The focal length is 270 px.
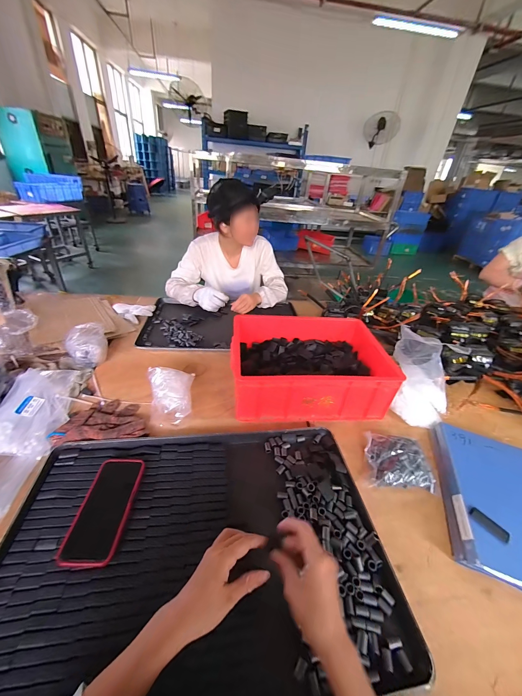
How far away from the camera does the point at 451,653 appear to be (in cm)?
36.6

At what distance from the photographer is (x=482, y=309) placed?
1122 mm

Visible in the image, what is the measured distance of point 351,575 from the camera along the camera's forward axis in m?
0.413

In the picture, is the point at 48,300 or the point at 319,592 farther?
the point at 48,300

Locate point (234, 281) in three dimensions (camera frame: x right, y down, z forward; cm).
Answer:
(-12.8, -31.6, 127.6)

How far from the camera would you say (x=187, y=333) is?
94.1 cm

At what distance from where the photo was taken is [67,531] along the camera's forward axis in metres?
0.420

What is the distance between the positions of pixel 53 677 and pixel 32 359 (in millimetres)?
697

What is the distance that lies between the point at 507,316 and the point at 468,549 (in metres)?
1.024

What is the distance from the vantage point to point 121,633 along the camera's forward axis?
34.3 cm

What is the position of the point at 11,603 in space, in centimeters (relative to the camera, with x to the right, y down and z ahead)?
(-33.6, 34.4, 36.1)

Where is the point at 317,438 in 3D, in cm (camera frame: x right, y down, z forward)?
(13.3, 21.3, 62.9)

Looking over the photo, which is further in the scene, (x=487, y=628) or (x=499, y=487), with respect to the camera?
(x=499, y=487)

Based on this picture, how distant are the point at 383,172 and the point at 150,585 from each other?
2829 mm

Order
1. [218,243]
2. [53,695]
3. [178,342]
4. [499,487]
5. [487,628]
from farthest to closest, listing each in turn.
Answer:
[218,243] > [178,342] > [499,487] > [487,628] > [53,695]

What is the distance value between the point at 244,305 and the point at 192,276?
1.076 ft

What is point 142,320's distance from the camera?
0.994 metres

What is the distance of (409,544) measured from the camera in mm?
474

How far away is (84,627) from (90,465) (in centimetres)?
24.4

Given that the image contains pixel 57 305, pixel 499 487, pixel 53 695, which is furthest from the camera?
pixel 57 305

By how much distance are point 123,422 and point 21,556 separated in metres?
0.258

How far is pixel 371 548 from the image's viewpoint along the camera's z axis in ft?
1.464

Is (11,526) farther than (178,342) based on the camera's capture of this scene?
No
